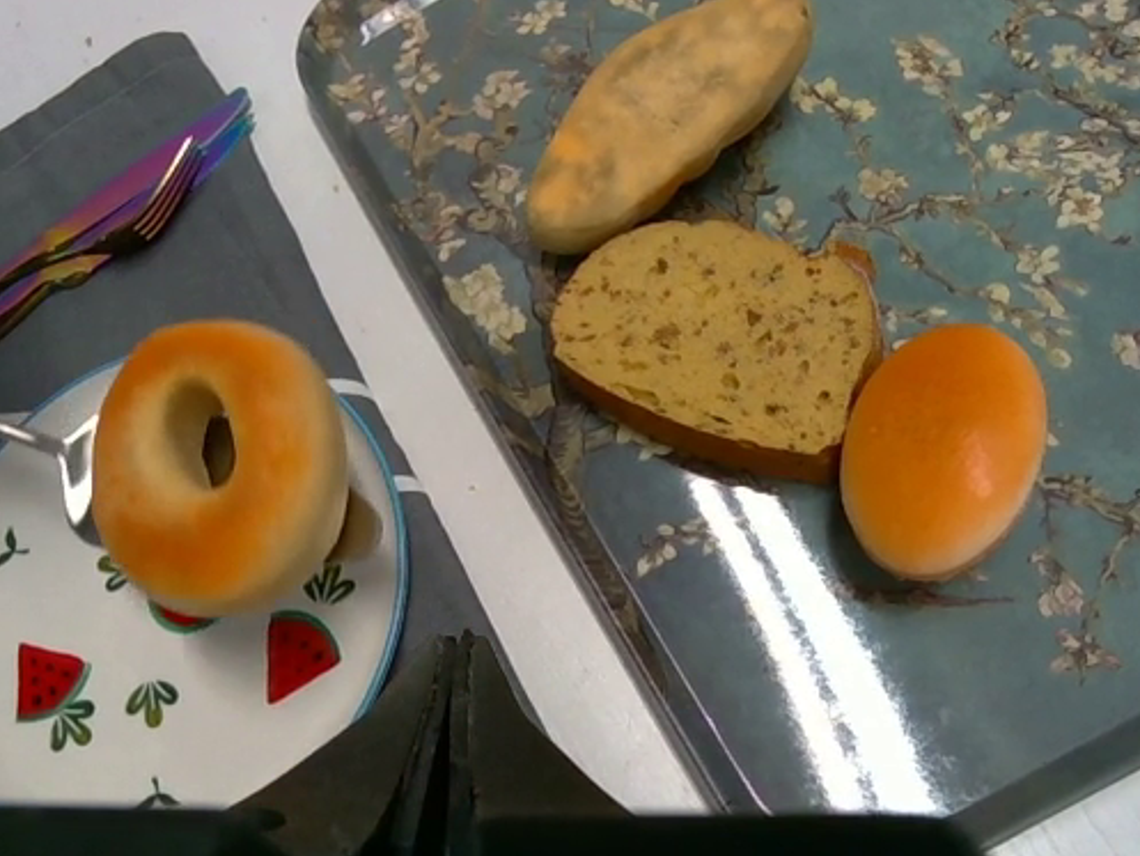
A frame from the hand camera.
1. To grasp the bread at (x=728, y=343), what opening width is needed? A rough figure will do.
11 cm
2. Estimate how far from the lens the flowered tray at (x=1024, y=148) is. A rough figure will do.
34 cm
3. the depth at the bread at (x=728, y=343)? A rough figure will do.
31 cm
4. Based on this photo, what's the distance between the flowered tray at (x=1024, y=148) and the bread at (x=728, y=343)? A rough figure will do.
15 cm
